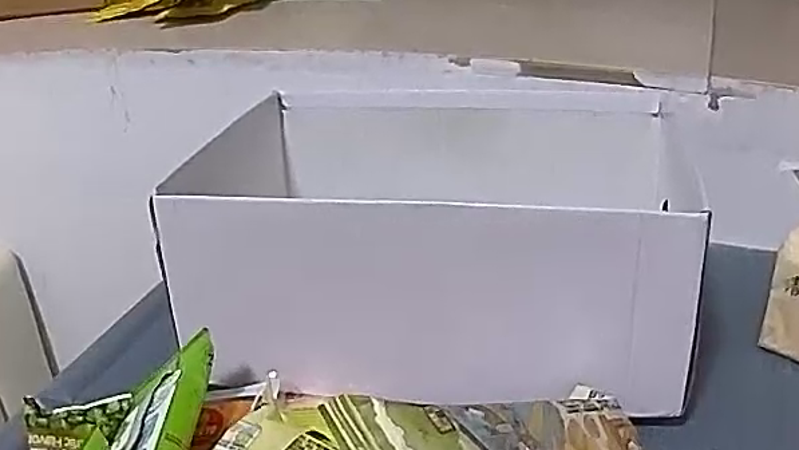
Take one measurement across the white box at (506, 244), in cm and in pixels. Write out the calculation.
Real span ≈ 28.6 cm
Edges: (155, 221), (703, 257)
Apparent span = √((703 − 155)² + (257 − 221)²) = 549 px
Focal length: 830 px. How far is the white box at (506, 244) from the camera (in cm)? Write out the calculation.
Depth = focal length × real span ÷ apparent span = 830 × 28.6 ÷ 549 = 43.2 cm
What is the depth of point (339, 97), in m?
0.605
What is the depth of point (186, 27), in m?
0.787
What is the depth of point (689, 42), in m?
0.615
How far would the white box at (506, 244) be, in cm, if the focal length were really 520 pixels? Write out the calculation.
Depth = focal length × real span ÷ apparent span = 520 × 28.6 ÷ 549 = 27.1 cm
